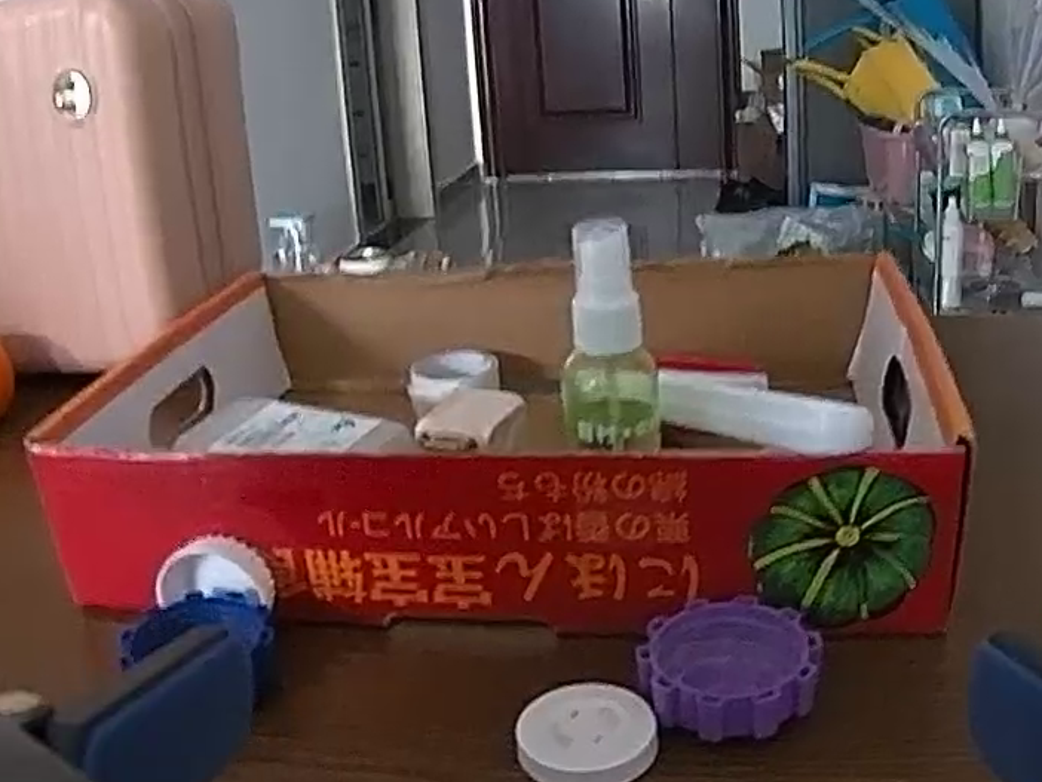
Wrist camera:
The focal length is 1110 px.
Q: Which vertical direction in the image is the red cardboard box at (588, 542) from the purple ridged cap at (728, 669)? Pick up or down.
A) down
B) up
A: B) up
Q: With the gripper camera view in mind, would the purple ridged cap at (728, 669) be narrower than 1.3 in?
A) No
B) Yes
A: A) No
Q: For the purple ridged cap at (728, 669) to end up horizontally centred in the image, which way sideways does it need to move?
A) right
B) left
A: B) left
